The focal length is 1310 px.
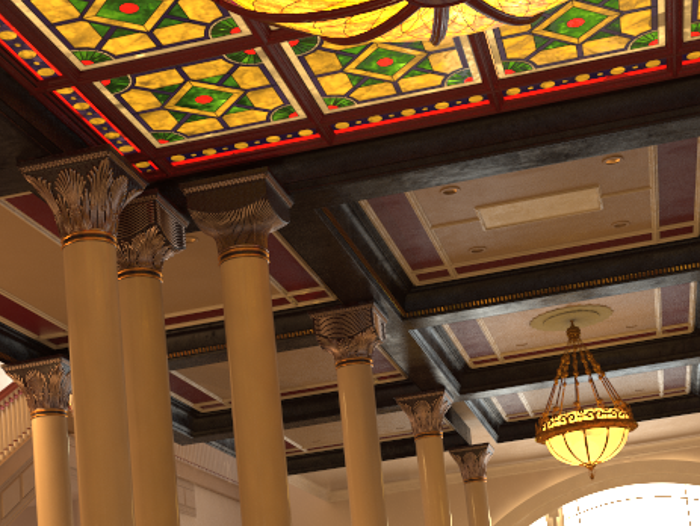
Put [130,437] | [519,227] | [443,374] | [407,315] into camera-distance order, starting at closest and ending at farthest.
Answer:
[130,437] < [519,227] < [407,315] < [443,374]

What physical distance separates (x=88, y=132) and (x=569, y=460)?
7415 millimetres

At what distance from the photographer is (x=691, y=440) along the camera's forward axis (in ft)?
79.8

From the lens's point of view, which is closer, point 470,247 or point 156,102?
point 156,102

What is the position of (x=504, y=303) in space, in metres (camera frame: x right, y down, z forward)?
(1.57, 0.41, 13.39)

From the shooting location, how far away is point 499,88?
937cm

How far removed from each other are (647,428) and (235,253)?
1496cm

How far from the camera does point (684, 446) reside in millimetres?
24341

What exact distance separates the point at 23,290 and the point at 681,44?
646 centimetres

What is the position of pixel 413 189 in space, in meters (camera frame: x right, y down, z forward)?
(0.48, -0.54, 10.29)

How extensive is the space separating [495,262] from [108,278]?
5095 millimetres

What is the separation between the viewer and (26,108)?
346 inches

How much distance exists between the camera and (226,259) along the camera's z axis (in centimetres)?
966

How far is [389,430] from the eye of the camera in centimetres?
2014

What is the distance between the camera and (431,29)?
25.0 ft

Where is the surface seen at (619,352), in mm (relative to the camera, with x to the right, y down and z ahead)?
(3448, 1138, 16656)

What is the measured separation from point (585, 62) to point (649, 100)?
2.28ft

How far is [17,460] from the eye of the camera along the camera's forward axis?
1692 cm

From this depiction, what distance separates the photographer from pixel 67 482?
43.6 feet

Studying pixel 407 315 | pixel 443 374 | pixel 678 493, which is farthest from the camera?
pixel 678 493

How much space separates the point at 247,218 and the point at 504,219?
3135 mm

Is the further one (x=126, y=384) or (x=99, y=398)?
(x=126, y=384)

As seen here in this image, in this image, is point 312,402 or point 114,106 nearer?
point 114,106
